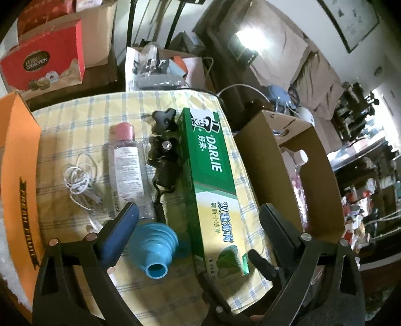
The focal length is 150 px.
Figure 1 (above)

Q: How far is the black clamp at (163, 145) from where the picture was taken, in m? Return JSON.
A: {"result_m": 0.202}
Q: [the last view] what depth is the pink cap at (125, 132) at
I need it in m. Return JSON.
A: {"result_m": 0.178}
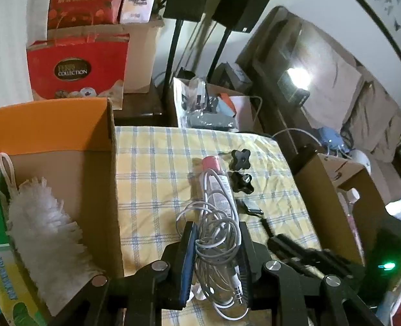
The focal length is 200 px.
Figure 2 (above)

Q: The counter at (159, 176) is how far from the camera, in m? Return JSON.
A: {"result_m": 0.288}
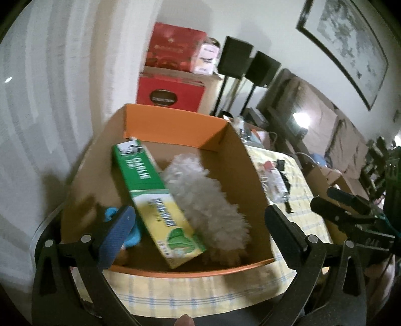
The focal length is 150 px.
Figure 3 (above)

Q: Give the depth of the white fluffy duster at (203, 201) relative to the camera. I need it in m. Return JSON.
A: {"result_m": 0.217}
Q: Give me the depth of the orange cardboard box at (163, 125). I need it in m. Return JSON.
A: {"result_m": 0.331}
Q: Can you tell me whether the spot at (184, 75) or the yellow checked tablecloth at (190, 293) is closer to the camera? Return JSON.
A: {"result": "yellow checked tablecloth at (190, 293)"}
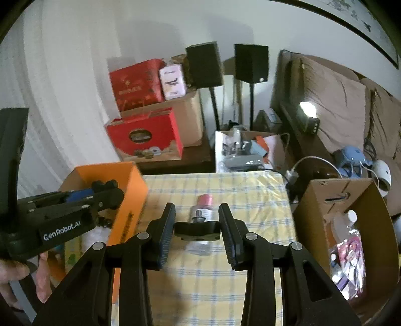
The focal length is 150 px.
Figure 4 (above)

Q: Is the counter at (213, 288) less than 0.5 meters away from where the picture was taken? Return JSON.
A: {"result": true}
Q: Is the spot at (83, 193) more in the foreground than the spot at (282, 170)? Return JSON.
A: {"result": true}
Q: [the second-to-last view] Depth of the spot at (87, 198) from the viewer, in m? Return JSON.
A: {"result_m": 0.170}
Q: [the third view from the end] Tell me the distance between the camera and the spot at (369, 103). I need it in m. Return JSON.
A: {"result_m": 0.949}
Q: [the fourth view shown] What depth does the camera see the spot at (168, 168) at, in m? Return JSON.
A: {"result_m": 0.737}
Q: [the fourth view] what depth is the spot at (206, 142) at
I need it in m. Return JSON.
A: {"result_m": 0.816}
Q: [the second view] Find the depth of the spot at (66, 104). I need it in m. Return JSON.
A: {"result_m": 0.203}
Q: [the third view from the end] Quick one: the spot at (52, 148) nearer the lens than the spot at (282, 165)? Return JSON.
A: {"result": true}
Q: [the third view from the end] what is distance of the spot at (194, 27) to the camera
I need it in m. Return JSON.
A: {"result_m": 0.845}
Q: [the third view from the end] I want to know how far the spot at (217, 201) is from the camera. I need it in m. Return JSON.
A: {"result_m": 0.255}
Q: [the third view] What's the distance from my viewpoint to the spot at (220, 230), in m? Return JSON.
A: {"result_m": 0.194}
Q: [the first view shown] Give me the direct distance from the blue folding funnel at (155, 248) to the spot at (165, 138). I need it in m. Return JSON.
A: {"result_m": 0.148}
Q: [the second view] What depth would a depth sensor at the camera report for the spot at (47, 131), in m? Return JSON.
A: {"result_m": 0.221}
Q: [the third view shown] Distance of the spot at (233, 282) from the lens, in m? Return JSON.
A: {"result_m": 0.189}
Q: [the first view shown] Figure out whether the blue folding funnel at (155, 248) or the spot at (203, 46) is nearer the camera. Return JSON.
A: {"result": "blue folding funnel at (155, 248)"}
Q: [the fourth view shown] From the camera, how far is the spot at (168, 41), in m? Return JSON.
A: {"result_m": 0.733}
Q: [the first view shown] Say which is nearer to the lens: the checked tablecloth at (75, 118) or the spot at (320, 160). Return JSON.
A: {"result": "checked tablecloth at (75, 118)"}
